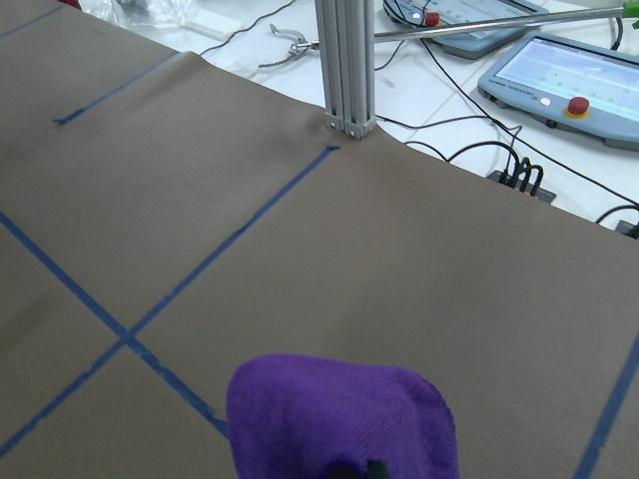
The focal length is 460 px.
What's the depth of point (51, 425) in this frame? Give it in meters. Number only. 0.419
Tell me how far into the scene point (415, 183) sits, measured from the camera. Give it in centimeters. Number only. 56.5
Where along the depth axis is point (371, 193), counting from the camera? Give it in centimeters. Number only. 56.3
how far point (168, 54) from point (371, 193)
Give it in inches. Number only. 20.0
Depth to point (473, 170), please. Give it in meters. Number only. 0.707
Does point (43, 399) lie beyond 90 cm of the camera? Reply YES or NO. NO
